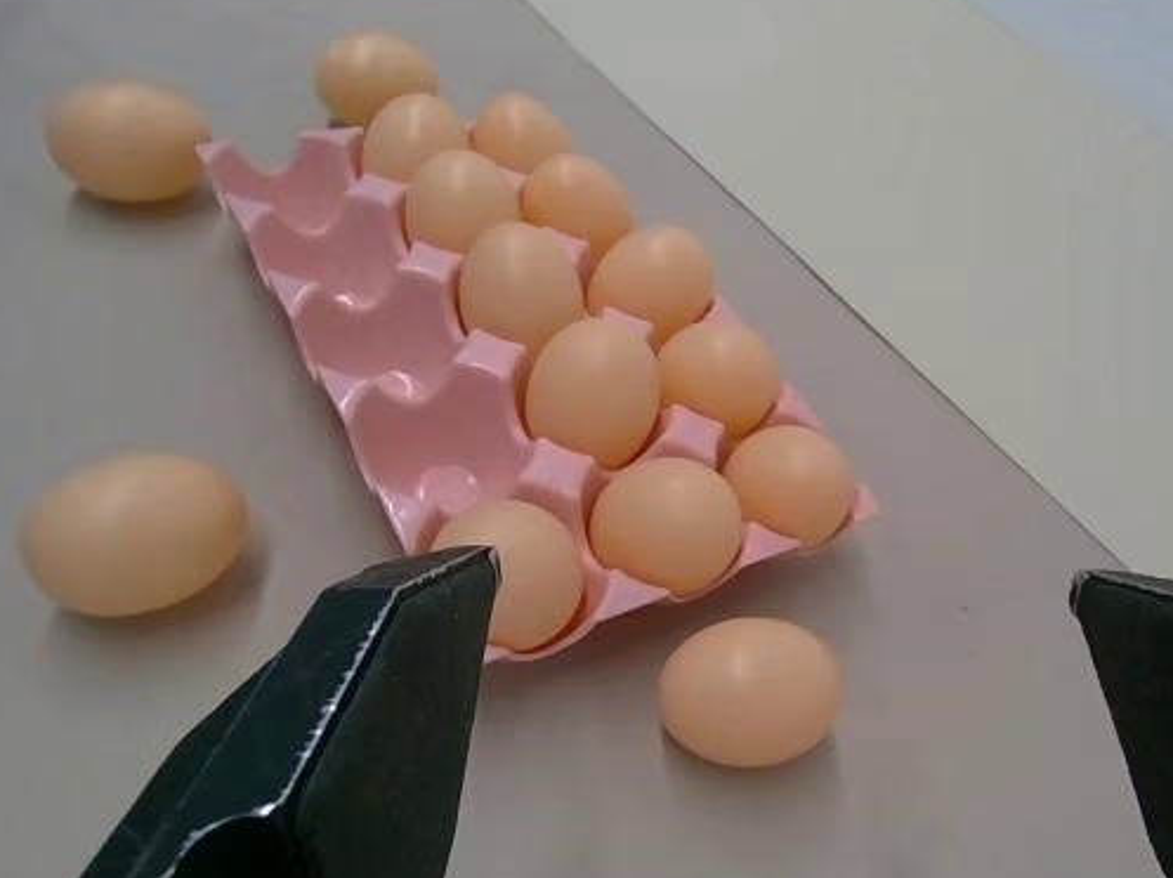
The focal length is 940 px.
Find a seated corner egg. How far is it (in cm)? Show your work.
Location: (518, 569)
Endpoints: (482, 505), (557, 636)
Span in the image = sqrt((557 - 482)**2 + (636 - 505)**2) = 151 px
Actual span ~ 3.8 cm
Distance from the camera = focal length * actual span / span in the image = 940 * 3.8 / 151 = 23.7 cm
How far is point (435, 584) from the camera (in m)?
0.081
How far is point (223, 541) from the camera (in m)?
0.229
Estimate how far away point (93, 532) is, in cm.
21.3
